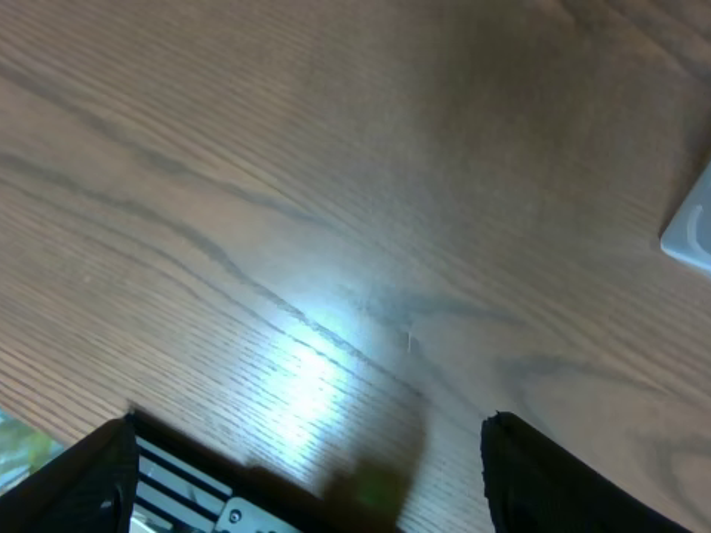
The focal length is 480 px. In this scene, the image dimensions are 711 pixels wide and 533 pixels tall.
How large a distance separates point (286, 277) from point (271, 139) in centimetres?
9.7

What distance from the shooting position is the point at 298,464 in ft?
1.191

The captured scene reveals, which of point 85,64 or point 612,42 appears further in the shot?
point 85,64

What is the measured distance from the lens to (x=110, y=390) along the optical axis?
0.371m

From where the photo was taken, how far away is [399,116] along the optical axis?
1.057ft

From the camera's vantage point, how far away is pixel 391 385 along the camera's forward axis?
347 mm

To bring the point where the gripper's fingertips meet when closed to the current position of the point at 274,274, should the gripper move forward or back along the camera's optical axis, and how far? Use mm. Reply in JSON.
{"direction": "forward", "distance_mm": 250}

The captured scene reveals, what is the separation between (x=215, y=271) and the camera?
349 millimetres

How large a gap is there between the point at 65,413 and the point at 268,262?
0.710 feet

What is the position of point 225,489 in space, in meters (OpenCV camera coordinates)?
(-0.098, 0.169, 0.356)

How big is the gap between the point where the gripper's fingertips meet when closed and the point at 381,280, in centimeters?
24.5

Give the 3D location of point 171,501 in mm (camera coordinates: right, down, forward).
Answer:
(-140, 179, 356)

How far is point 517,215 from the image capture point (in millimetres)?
323

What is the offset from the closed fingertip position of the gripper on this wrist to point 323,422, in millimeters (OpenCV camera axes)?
(-18, 82, 262)

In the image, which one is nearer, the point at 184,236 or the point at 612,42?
the point at 612,42

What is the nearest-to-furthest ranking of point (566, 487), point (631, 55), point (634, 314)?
1. point (566, 487)
2. point (631, 55)
3. point (634, 314)

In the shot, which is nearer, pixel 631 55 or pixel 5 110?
pixel 631 55

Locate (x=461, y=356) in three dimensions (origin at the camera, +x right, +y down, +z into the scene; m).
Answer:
(0.073, 0.062, 0.340)

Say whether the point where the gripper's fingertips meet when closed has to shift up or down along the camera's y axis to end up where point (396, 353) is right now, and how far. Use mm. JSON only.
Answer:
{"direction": "down", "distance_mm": 28}

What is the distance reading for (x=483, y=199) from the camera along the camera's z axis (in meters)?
0.324

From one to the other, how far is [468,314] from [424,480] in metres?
0.128

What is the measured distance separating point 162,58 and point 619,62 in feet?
0.991

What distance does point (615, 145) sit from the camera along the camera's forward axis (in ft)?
1.024

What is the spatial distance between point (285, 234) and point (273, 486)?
0.195 m

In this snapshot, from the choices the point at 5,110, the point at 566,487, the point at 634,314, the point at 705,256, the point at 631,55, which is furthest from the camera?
the point at 5,110

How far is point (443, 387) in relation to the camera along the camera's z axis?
1.128 feet

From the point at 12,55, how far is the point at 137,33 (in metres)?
0.102
